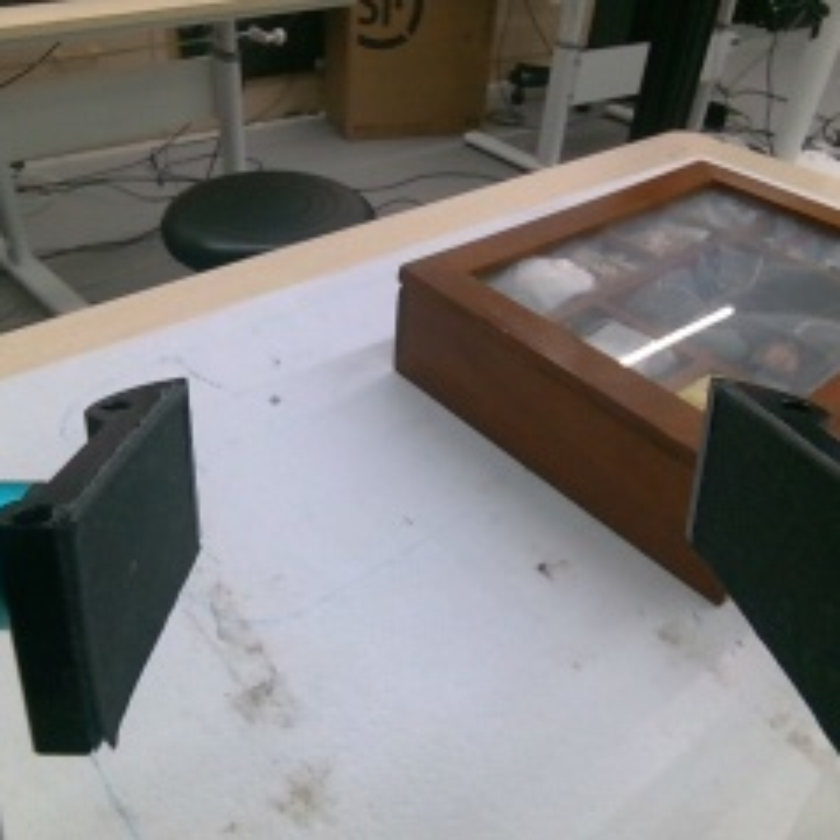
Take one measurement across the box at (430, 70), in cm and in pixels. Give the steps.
Physical size ≈ 55.7 cm
Endpoints: (327, 70), (488, 70)
Apparent size = 488 - 327 = 161 px
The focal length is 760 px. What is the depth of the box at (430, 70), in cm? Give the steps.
Depth = focal length * physical size / apparent size = 760 * 55.7 / 161 = 262.9 cm
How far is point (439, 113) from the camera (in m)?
2.658
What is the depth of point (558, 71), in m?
2.323
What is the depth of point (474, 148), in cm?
262.5
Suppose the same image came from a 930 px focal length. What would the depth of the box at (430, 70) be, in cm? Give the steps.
Depth = focal length * physical size / apparent size = 930 * 55.7 / 161 = 321.7 cm
